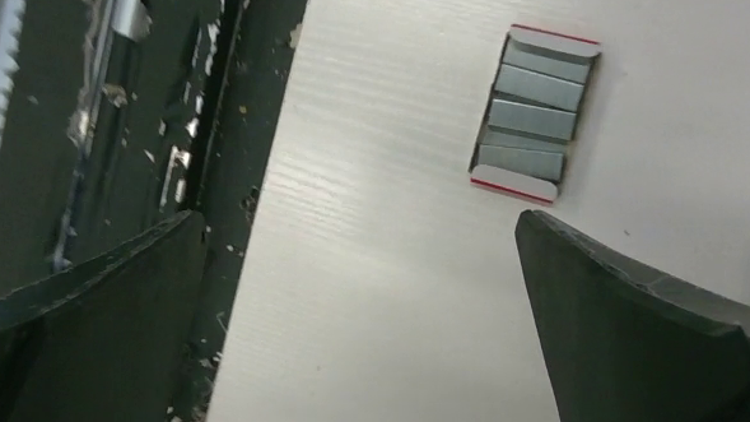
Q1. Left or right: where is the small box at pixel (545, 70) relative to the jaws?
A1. Right

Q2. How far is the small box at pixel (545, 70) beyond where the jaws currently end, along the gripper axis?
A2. ~4.0 inches

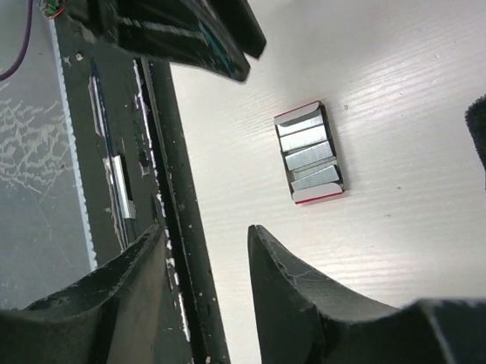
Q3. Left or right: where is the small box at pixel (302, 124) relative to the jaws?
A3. Right

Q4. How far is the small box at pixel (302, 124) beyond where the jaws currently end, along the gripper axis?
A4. ~5.6 inches

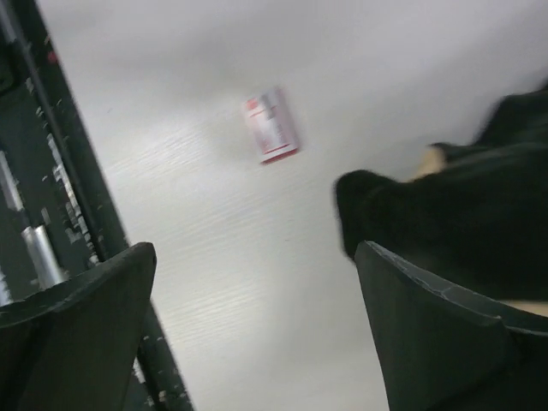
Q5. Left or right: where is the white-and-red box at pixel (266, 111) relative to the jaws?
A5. Right

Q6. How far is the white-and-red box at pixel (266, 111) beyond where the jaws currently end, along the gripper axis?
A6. ~9.6 inches

